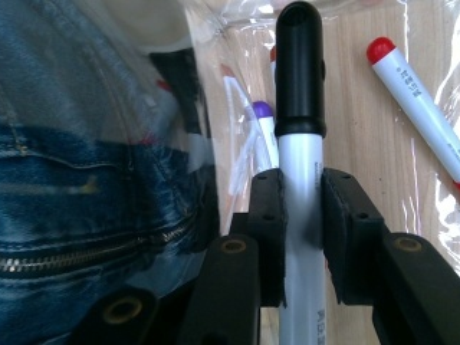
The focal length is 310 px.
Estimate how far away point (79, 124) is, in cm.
18.5
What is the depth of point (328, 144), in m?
0.18
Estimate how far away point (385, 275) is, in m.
0.07
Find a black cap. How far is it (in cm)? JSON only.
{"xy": [301, 108], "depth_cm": 10.7}
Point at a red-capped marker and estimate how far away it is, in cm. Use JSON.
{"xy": [440, 135], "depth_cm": 16.5}
